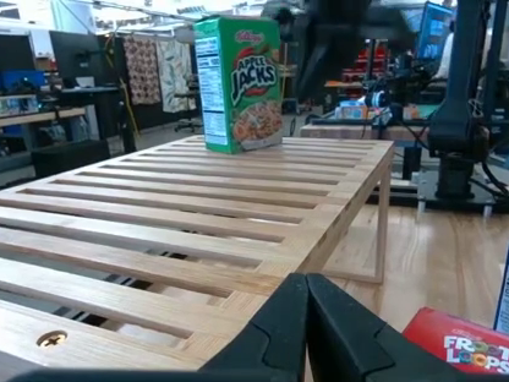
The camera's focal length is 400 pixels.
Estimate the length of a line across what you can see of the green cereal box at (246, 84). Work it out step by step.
True size ≈ 7.9 cm
Opposite edges: (200, 86), (279, 84)
Apparent size = √((279 − 200)² + (86 − 84)²) = 79 px
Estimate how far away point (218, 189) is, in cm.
27.4
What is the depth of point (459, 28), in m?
0.620
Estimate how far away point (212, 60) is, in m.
0.366
